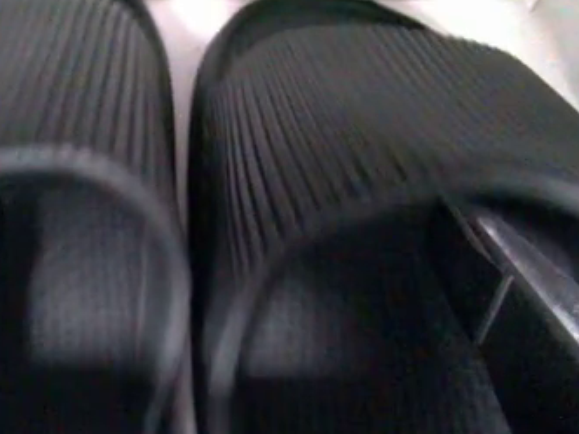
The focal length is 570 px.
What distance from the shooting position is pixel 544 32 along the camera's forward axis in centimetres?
22.4

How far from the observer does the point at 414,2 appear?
0.22 metres

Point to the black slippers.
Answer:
(358,121)

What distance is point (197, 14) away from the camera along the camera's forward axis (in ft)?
0.67

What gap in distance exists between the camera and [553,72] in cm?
21.9

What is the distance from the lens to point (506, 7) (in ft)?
0.75
